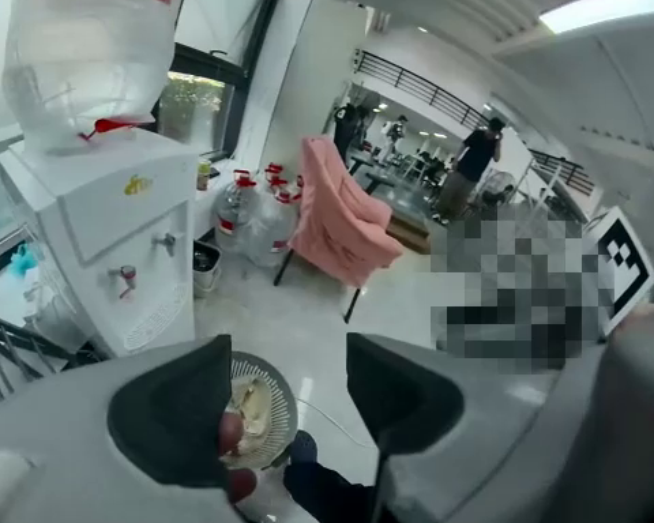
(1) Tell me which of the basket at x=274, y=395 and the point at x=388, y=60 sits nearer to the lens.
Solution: the basket at x=274, y=395
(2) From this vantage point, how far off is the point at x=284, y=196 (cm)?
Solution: roughly 107.5 centimetres
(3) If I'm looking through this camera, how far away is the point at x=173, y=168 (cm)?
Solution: roughly 26.1 centimetres
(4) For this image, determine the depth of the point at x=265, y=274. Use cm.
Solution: roughly 123.6 centimetres
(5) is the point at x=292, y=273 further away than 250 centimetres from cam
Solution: no
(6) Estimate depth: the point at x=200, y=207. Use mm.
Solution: roughly 964 millimetres
